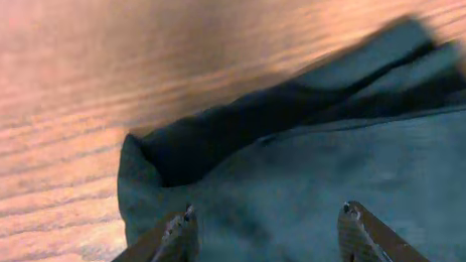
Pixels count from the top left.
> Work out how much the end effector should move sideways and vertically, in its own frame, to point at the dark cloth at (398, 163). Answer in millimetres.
Right by 70 millimetres, then down by 34 millimetres.
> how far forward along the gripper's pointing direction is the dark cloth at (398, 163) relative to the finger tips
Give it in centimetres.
7.3 centimetres.
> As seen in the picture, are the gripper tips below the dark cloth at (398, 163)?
Yes.
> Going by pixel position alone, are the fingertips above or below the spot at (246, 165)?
Below.
